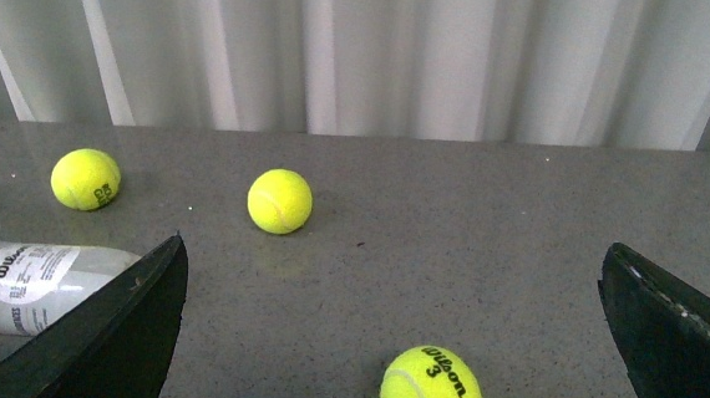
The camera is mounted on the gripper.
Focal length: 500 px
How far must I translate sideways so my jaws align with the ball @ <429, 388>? 0.044 metres to the right
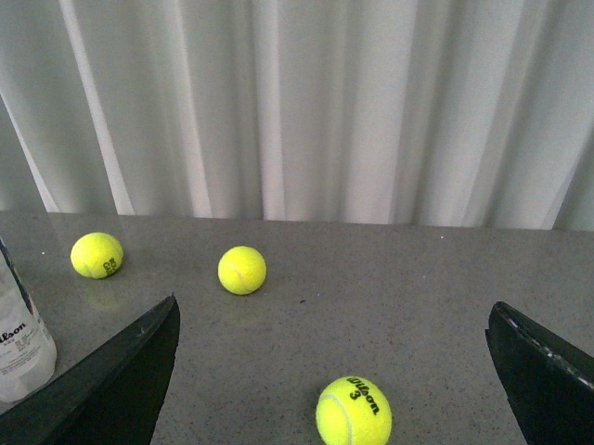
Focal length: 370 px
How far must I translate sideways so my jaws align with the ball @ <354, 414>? 0.039 metres to the right
